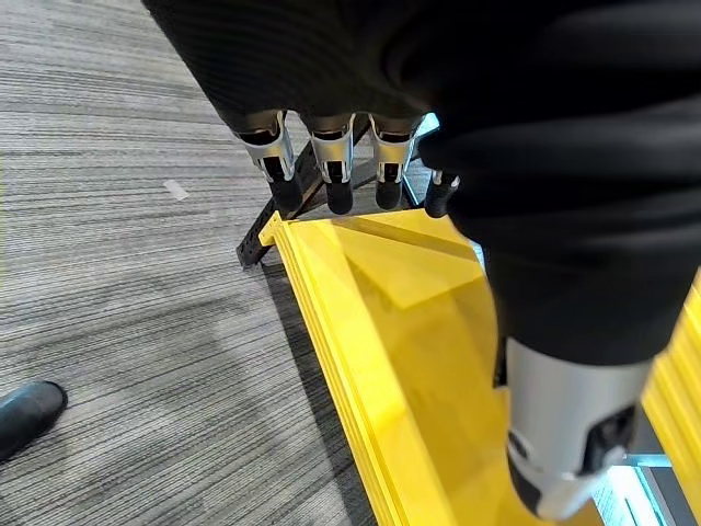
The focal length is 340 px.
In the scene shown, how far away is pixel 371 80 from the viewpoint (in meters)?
0.072

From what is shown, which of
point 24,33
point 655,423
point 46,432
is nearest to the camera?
point 655,423

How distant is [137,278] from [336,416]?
1.386 ft

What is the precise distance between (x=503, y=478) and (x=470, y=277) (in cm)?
36.4

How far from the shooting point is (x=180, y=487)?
489 millimetres

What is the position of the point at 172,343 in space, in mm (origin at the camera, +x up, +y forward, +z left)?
(-96, 546, 295)

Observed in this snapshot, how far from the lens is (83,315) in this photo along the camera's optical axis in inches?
19.71

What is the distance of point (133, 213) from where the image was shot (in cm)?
58.9

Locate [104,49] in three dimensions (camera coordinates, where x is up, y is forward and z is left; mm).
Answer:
(462, 672, 501)

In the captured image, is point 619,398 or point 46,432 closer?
point 619,398

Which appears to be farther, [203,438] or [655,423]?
[203,438]

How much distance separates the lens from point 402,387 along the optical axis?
0.502 meters

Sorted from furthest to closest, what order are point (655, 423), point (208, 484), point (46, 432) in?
point (208, 484) → point (46, 432) → point (655, 423)

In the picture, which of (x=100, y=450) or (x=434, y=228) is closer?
(x=100, y=450)

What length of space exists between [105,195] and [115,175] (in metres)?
0.044

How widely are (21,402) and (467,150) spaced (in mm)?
581

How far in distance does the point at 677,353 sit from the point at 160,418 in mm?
586

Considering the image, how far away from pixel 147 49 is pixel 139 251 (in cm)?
47.9

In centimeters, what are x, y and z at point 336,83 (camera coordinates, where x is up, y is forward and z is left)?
(4.6, 7.9, 0.5)

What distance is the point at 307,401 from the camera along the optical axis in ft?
2.073

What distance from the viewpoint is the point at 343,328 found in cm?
47.9

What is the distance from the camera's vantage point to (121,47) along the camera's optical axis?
2.278ft

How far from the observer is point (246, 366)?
59.4 cm
